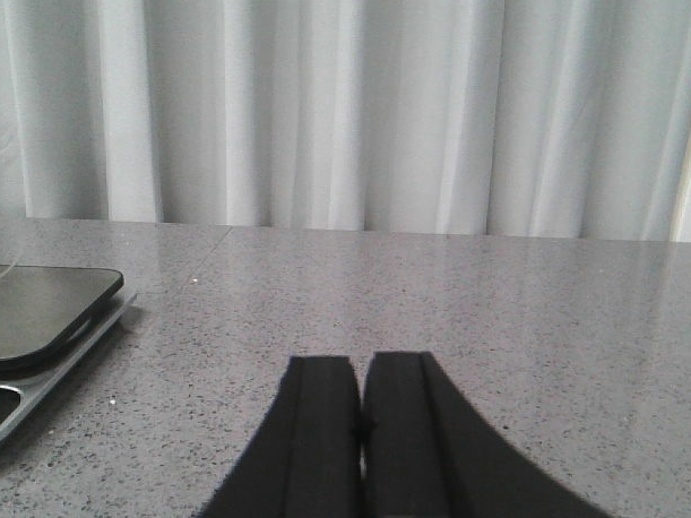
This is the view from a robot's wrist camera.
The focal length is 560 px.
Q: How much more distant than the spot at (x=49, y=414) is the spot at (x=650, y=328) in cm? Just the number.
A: 15
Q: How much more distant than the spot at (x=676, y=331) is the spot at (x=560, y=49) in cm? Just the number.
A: 20
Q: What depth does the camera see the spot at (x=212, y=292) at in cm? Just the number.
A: 50
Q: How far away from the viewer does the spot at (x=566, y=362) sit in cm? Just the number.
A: 40
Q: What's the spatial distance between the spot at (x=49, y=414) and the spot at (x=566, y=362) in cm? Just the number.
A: 34
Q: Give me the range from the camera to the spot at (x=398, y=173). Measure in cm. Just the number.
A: 73
